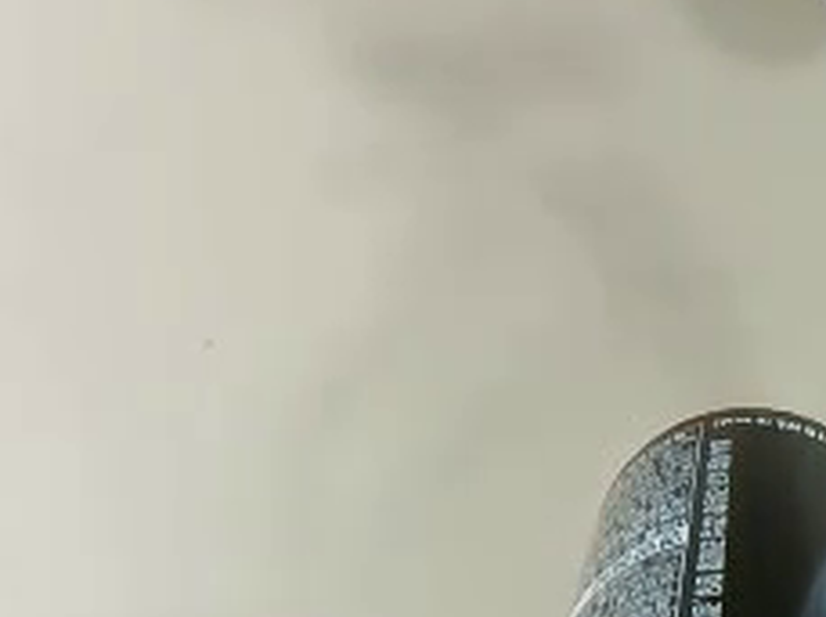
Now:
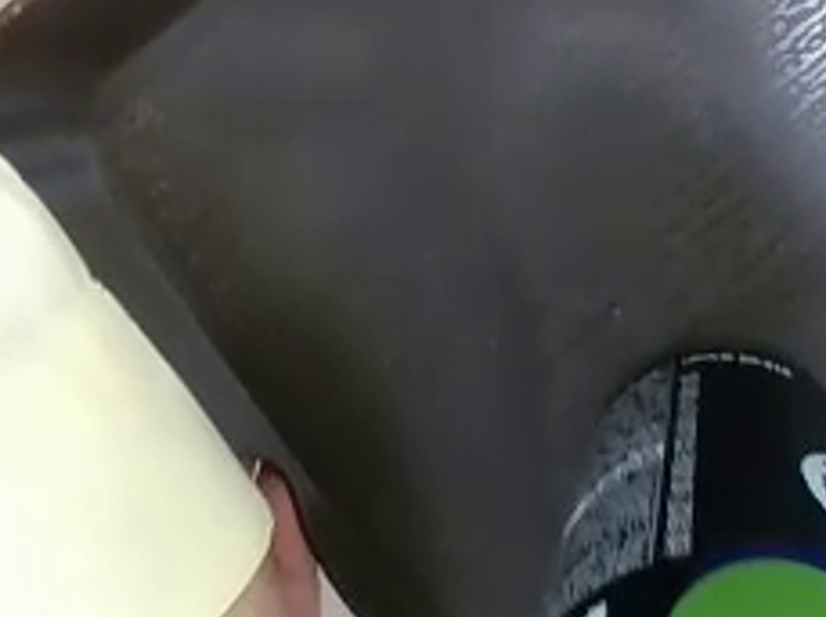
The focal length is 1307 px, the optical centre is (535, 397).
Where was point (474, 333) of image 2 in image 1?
out of view
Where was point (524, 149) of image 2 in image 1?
out of view
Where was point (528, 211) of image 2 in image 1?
out of view
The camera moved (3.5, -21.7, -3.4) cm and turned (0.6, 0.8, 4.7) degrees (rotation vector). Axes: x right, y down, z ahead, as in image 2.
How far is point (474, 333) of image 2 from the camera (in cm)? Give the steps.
Match in image 1: out of view, so can't triangulate
Depth ≈ 27.4 cm
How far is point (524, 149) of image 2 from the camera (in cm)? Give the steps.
Match in image 1: out of view, so can't triangulate
Depth ≈ 26.2 cm
